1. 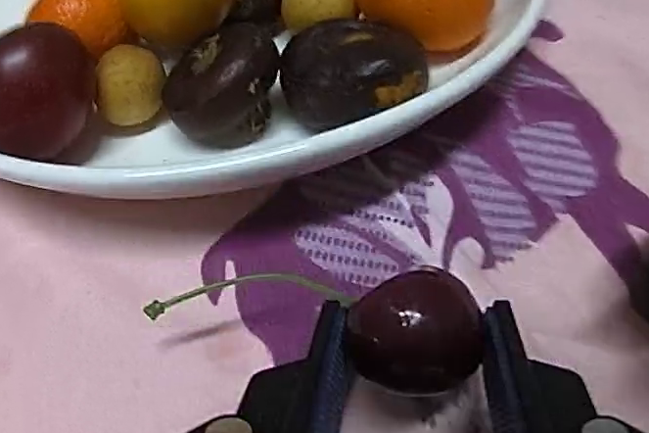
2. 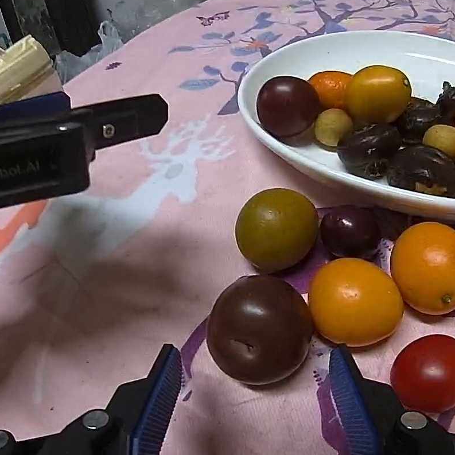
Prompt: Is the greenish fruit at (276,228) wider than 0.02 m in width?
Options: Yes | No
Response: Yes

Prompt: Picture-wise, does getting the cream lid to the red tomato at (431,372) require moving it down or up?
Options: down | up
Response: down

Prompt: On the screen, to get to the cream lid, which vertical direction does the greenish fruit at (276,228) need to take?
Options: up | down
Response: up

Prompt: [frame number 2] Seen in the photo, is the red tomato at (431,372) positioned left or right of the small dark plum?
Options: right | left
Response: right

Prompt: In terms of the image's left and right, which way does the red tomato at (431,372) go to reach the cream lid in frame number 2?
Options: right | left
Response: left

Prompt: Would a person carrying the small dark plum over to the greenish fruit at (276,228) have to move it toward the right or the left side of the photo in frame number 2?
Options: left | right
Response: left

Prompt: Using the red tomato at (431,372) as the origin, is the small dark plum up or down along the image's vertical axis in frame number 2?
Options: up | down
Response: up

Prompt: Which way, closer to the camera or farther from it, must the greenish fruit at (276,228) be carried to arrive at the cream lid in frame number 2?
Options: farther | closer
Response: farther

